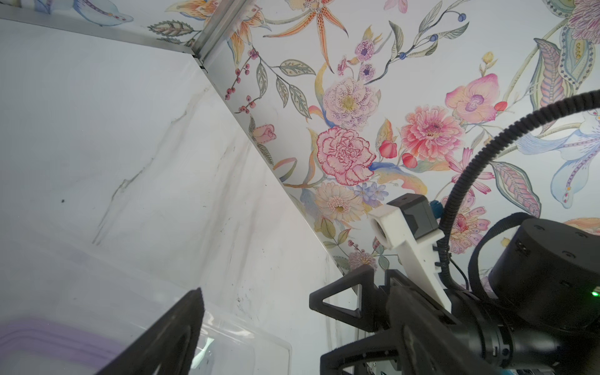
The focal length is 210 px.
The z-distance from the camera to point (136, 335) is 21 cm.
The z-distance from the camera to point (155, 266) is 24 cm.
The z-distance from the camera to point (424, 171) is 49 cm.
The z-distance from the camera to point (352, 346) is 15 cm.
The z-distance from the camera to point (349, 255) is 63 cm.
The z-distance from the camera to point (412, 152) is 49 cm.
